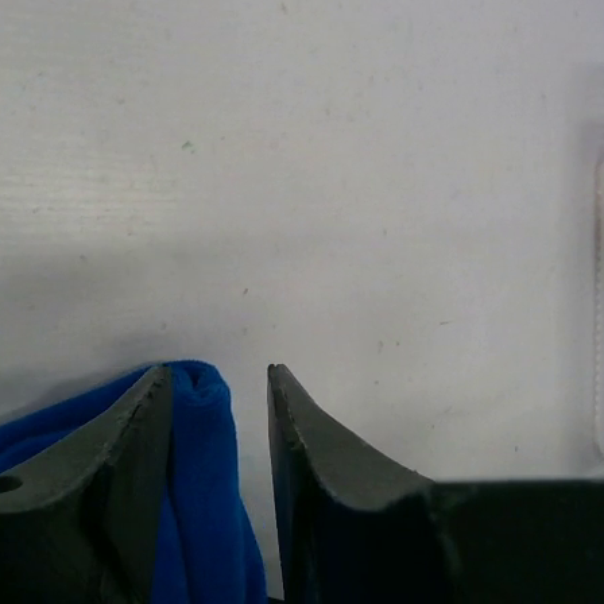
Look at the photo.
[request] What lateral offset do the fingertips have to make up to be aligned with the blue towel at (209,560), in centimeters?
[reply] 0.7 to the left
[request] If I'm looking through this camera, how far away is the blue towel, in centimeters? Leave out the unit.
[reply] 19.4
